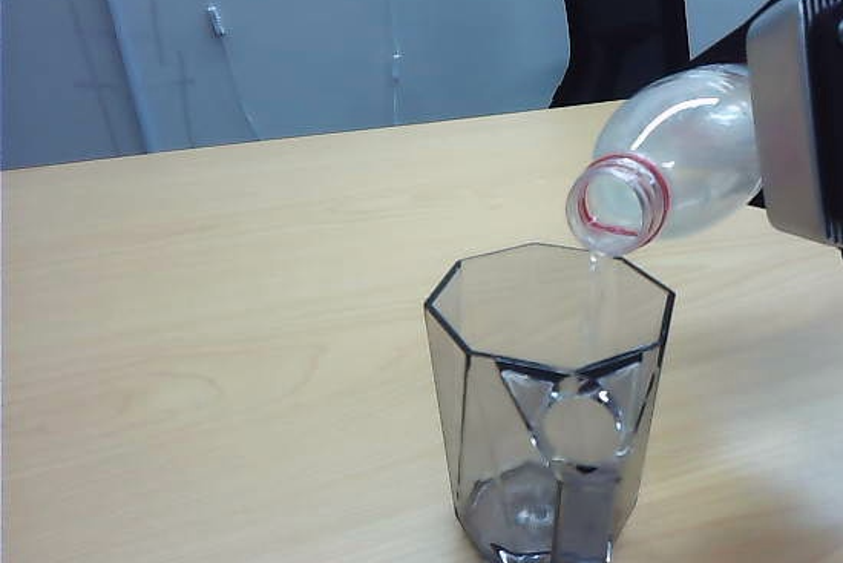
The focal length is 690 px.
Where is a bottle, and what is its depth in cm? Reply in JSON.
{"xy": [676, 164], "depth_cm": 24.1}
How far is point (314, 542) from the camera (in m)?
0.272
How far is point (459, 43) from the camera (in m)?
1.818
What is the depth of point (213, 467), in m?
0.306
